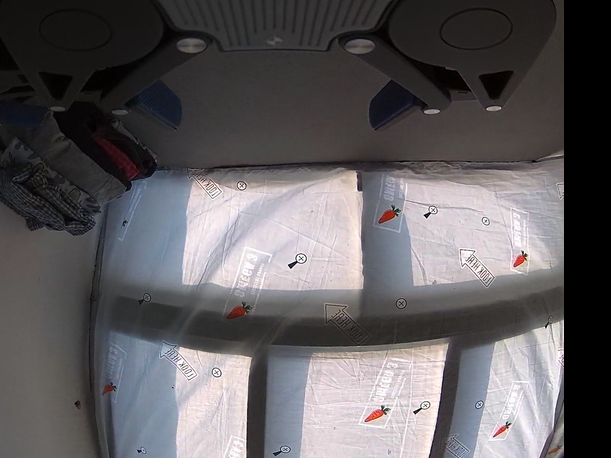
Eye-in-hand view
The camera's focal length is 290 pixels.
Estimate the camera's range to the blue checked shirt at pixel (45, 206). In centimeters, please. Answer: It's 43.5 cm away.
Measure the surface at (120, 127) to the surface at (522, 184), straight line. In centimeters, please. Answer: I'd say 124.6 cm.
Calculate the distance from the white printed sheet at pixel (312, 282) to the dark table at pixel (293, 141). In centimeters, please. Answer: Around 37.1 cm.
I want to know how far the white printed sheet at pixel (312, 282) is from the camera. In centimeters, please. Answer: Roughly 74.0 cm from the viewpoint.
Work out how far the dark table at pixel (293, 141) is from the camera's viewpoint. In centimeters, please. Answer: The depth is 71.1 cm.
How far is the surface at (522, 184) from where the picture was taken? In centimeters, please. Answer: I'd say 70.6 cm.
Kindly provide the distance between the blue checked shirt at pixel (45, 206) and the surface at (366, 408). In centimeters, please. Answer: Looks like 91.3 cm.
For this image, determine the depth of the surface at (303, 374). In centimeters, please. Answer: Estimated at 69.2 cm.
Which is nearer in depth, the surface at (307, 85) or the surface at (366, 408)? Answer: The surface at (307, 85) is in front.
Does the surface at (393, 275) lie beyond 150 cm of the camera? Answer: No.
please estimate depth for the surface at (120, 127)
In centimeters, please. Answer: The surface at (120, 127) sits about 61.9 cm away.
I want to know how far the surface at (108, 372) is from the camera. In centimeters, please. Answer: It's about 74.5 cm away.
